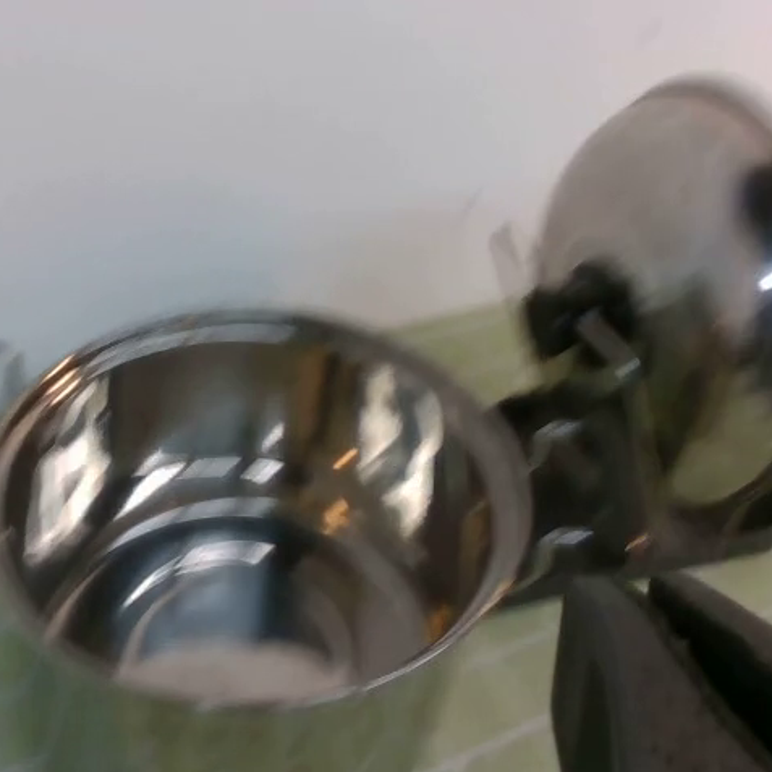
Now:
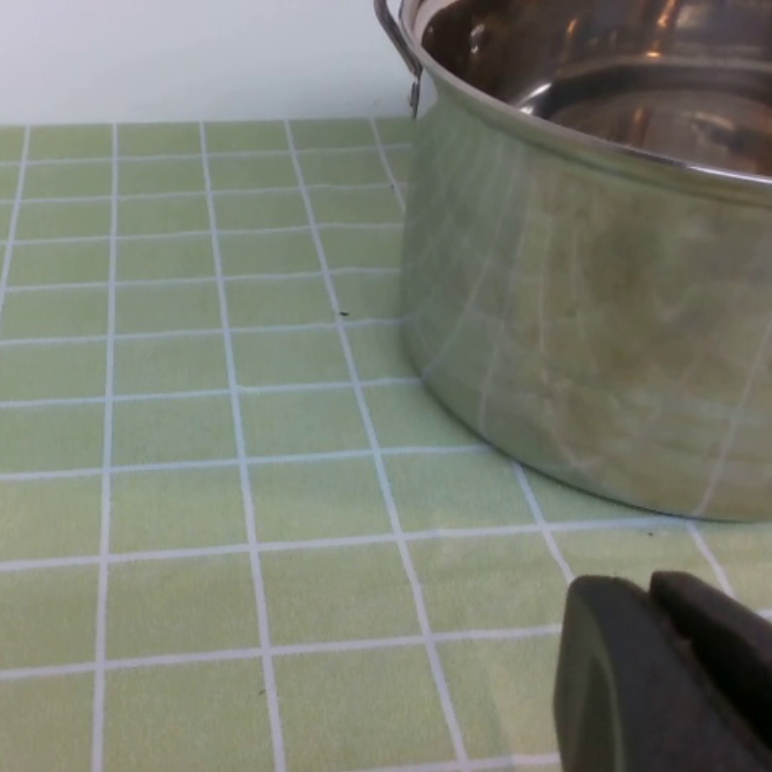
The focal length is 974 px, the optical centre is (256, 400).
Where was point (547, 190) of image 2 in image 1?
[90, 685]
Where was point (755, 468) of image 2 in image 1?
out of view
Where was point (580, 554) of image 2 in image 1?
out of view
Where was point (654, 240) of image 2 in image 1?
[173, 717]
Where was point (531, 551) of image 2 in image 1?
out of view
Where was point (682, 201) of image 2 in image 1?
[182, 701]
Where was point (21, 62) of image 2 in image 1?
out of view
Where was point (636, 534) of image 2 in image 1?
out of view
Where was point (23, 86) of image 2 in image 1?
out of view
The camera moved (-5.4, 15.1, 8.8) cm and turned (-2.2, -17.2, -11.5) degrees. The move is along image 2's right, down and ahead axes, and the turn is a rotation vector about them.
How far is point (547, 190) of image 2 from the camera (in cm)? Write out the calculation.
Same point in image 1: (90, 685)
Lens distortion: small
With the camera's turn undone = (90, 685) rotated by (2.2, 17.2, 11.5) degrees = (334, 632)
Parallax in y = 632 − 190 = 442 px
Pixels from centre = 632 − 400 = 232 px
Depth = (focal length × move down − pixels from centre × move ahead) ÷ parallax = (974 × 15.1 − 232 × 8.8) ÷ 442 = (14707.4 − 2041.6) ÷ 442 = 12665.8 ÷ 442 = 28.7 cm
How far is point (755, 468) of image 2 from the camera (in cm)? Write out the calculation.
Same point in image 1: out of view, so can't triangulate
Depth ≈ 31.8 cm
